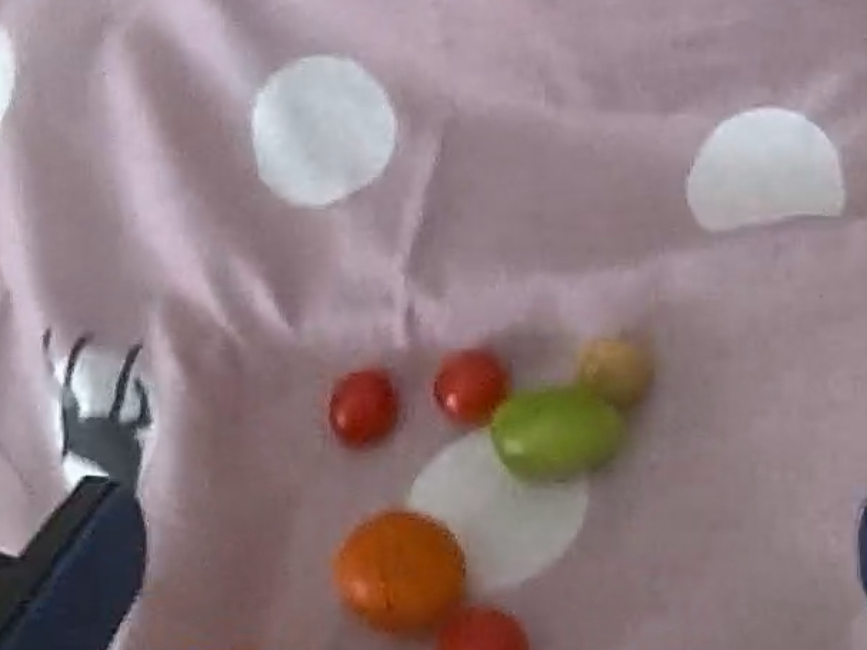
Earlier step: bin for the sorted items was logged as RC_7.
(1) What does the green fruit @ (560, 432) measure across in centimetres?
Solution: That'd be about 4.6 cm.
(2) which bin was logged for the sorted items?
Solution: The sorted items' bin was logged as RC_7.
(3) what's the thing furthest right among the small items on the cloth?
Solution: It's a small, round, tan-yellow object that looks like a little fruit.
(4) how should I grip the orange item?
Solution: gently, light even squeeze so it doesn't roll
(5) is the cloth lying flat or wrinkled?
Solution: It's wrinkled, with visible folds and creases.
